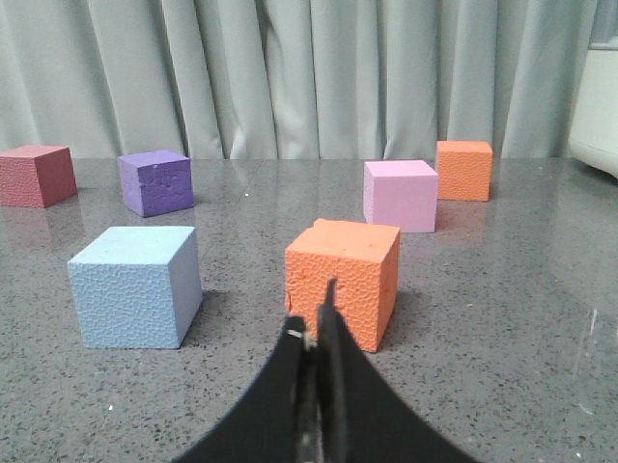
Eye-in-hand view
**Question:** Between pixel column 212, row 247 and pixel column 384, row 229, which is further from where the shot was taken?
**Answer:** pixel column 212, row 247

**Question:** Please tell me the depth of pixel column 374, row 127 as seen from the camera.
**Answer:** about 758 millimeters

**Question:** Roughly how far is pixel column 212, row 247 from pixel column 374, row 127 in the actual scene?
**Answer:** about 409 millimeters

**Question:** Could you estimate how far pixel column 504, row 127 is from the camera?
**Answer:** about 764 millimeters

